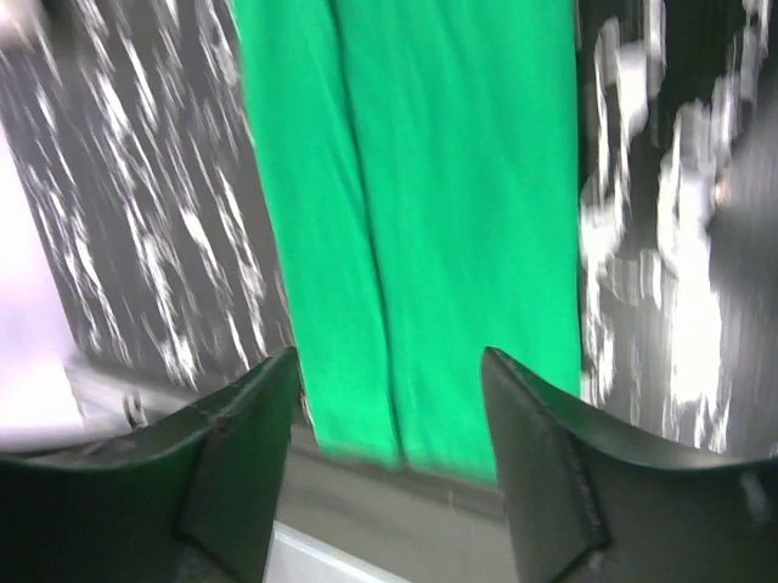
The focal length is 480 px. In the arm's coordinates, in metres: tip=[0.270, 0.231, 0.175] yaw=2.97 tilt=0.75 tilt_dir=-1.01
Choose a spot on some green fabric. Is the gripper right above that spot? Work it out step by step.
Green fabric: pixel (411, 122)
Where the gripper would land: (536, 252)
Offset right in the picture ≈ -0.081 m
Offset up in the picture ≈ 0.073 m
Picture right, in the arm's axes = (cos(yaw), sin(yaw)) = (cos(2.97), sin(2.97)) = (-0.985, 0.171)
Picture up, in the arm's axes = (-sin(yaw), cos(yaw)) = (-0.171, -0.985)
Move = offset right × picture right + offset up × picture up = -0.081 × (-0.985, 0.171) + 0.073 × (-0.171, -0.985) = (0.067, -0.086) m
Goal = tip + move = (0.270, 0.231) + (0.067, -0.086) = (0.337, 0.145) m
Distance to move = √(0.067² + (-0.086)²) = 0.109 m
Lined up (within 0.02 m)? 0.109 ≥ 0.02, so no
